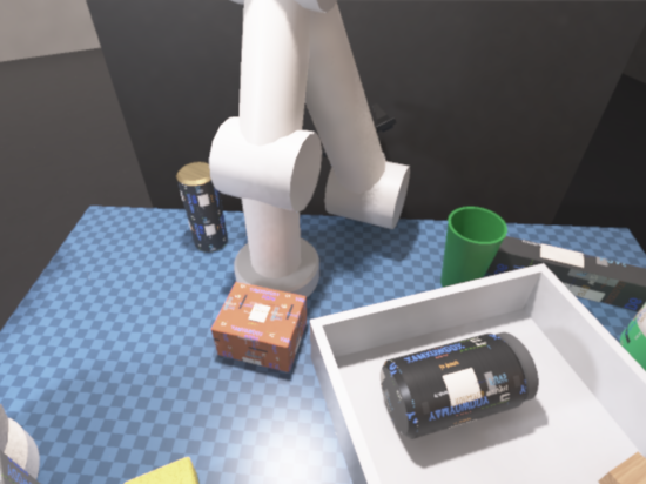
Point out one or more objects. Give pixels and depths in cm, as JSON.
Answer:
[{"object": "jar", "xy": [457, 383], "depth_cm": 43.6}, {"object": "box", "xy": [579, 273], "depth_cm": 59.4}, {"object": "block", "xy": [630, 478], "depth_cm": 42.5}]

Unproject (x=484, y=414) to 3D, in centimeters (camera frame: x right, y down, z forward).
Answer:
(16.0, 17.1, 45.0)

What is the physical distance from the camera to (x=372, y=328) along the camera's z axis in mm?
523

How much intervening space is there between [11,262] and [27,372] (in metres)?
1.285

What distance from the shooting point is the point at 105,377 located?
51.9cm

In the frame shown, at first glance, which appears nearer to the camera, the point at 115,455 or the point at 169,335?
the point at 115,455

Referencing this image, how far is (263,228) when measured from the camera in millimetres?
531

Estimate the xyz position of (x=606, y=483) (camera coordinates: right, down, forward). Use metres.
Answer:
(0.268, 0.229, 0.436)

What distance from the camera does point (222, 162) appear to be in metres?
0.475

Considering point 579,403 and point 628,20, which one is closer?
point 579,403

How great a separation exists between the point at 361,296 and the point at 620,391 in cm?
30.2

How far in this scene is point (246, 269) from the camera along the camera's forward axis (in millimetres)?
602

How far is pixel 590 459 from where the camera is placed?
0.461m

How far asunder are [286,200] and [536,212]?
718 mm

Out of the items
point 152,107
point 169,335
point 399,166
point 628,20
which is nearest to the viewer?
point 169,335

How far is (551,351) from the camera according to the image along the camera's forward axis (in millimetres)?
552

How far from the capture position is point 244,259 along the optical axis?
616 millimetres

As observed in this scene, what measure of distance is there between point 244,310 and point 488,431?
297mm
